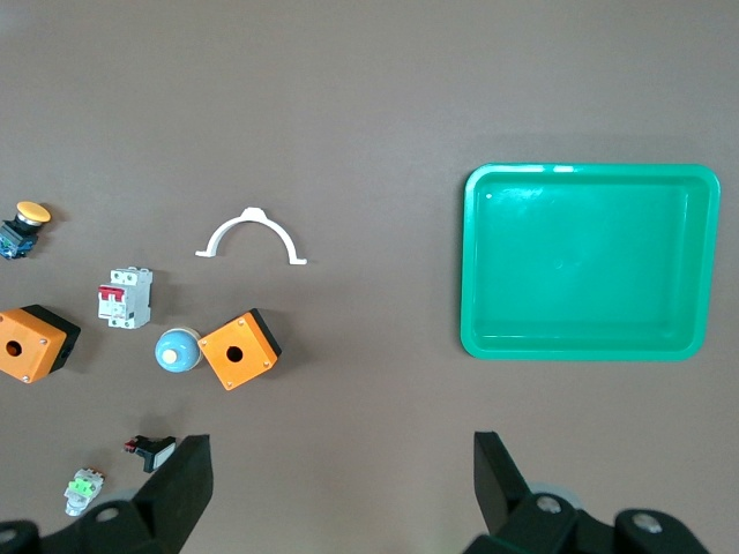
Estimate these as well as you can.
| the green tray at pixel (589, 256) est. width | 334 millimetres. |
| straight-line distance the breaker at pixel (124, 297) to the green tray at pixel (589, 256) | 629 millimetres. |
